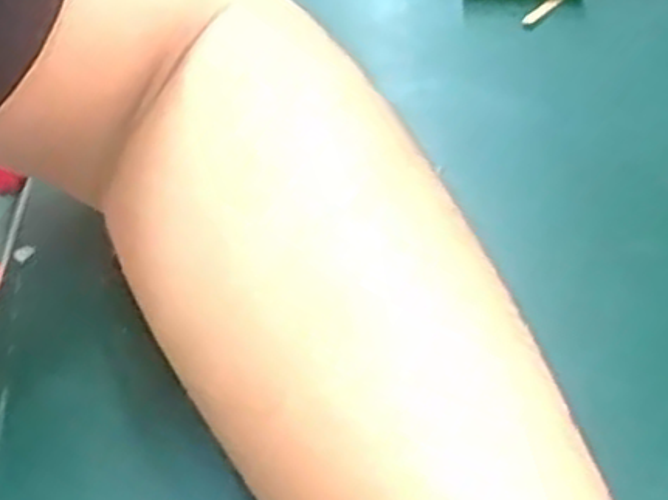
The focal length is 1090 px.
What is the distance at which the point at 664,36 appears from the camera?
43.5 centimetres

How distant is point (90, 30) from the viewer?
0.273m

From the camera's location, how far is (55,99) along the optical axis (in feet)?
0.891

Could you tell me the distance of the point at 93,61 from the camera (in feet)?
0.894

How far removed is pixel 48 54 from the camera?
26.4cm

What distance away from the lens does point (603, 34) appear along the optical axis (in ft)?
1.446

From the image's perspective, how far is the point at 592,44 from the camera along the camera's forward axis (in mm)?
438

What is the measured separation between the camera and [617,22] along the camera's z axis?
1.458ft

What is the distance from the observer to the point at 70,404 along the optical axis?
30.3cm
